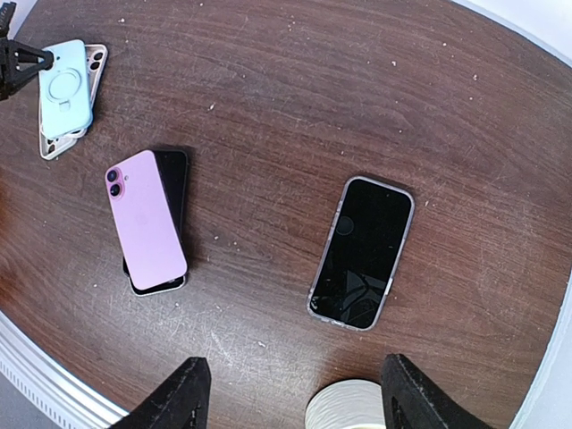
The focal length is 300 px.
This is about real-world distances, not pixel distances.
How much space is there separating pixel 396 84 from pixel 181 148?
262 millimetres

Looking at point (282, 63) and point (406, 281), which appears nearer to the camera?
point (406, 281)

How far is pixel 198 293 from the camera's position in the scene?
31.4 cm

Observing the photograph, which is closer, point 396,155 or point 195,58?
point 396,155

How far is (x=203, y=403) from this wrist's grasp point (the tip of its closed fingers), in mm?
35

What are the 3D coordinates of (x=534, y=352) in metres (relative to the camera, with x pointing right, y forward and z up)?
(0.319, 0.275, -0.183)

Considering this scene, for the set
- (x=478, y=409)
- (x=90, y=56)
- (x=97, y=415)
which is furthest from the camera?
(x=90, y=56)

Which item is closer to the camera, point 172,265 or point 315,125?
point 172,265

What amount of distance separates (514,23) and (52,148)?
2.403 ft

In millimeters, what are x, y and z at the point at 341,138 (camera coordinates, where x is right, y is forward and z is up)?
(56, 318, 80)

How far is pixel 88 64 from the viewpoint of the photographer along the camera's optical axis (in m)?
0.34

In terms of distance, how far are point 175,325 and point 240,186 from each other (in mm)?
175

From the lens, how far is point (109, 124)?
34.3 centimetres

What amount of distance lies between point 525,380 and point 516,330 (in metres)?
0.08

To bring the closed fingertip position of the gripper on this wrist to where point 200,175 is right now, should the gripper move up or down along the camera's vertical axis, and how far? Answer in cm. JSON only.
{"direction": "up", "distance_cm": 9.5}

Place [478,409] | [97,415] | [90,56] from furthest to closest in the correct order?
[90,56] > [97,415] > [478,409]

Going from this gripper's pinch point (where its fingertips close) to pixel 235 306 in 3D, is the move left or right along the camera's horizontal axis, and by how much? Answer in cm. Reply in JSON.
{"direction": "left", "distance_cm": 6.0}

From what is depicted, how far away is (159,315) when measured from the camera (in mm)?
314

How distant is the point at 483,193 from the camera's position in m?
0.30

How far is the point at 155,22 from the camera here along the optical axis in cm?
35.5

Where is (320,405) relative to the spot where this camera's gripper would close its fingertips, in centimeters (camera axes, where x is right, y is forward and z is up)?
(2.9, 17.1, -14.1)

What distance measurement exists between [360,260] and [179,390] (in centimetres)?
24.6

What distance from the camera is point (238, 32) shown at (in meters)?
0.34

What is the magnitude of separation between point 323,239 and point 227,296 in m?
0.12

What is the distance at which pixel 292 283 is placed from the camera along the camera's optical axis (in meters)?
0.31

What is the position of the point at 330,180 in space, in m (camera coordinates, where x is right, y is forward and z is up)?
(0.042, 0.315, 0.033)

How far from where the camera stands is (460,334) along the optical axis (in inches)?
11.34
